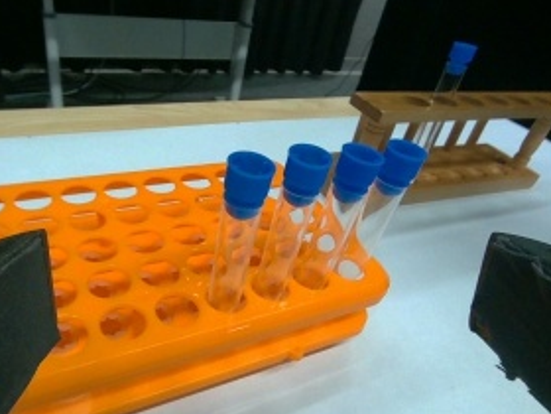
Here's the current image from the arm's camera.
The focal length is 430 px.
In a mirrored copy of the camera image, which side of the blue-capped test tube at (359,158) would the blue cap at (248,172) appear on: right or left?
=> right
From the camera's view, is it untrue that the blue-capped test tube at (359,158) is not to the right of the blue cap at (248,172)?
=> yes
